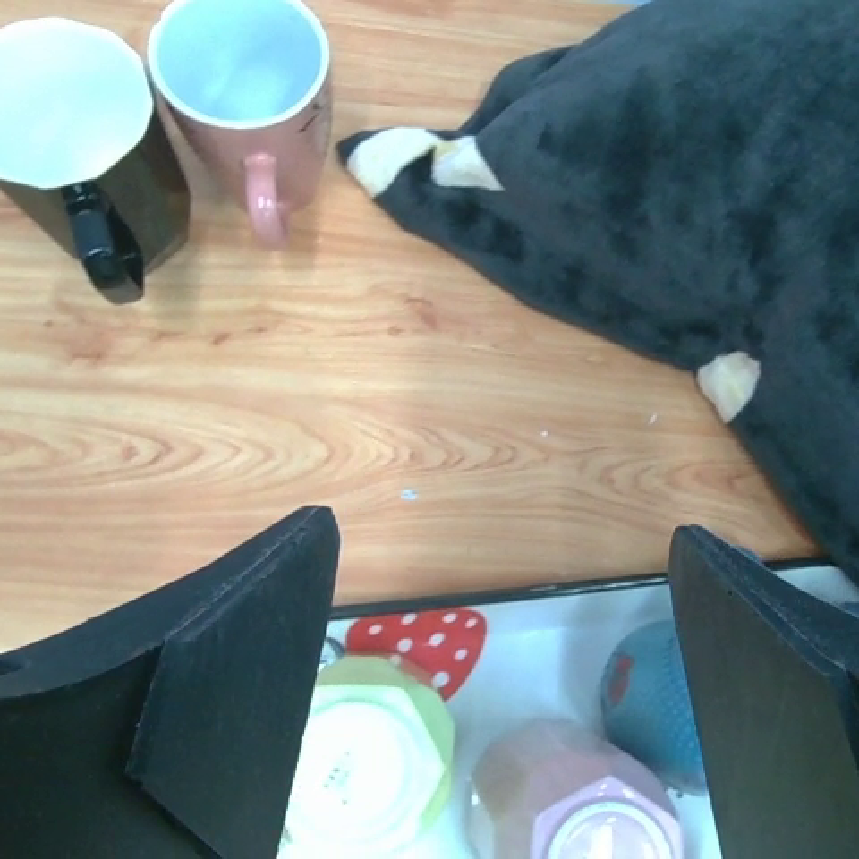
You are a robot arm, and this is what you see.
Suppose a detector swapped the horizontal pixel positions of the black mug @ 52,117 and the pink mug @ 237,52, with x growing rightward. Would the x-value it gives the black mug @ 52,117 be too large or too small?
too large
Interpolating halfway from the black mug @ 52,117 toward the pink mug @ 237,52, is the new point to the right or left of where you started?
right
